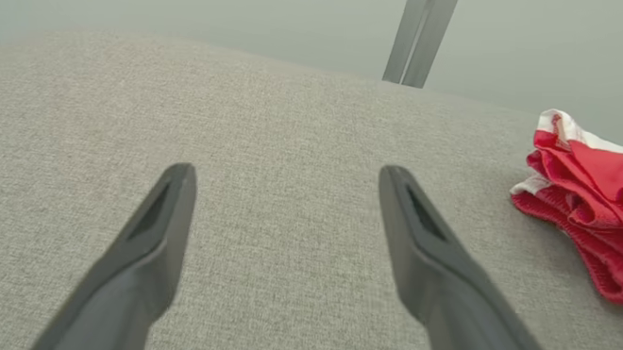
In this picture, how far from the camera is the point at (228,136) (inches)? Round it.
13 inches
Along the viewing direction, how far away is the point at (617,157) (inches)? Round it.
12 inches
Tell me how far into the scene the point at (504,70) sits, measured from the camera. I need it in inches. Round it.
32 inches
